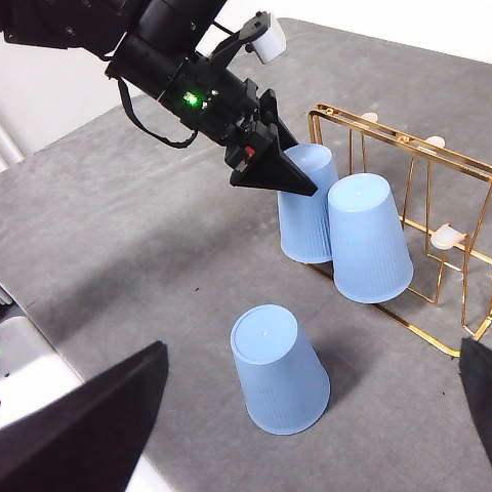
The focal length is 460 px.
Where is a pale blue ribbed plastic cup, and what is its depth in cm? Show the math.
Location: (283, 378)
Edges: (239, 379), (318, 358)
Apparent span = √((318 - 239)² + (379 - 358)²) = 82 px
Physical span ≈ 7.2 cm
Depth = focal length · physical span / apparent span = 460 · 7.2 / 82 = 40.4 cm
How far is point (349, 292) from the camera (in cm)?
45.9
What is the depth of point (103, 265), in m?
0.605
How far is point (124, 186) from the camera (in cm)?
71.1
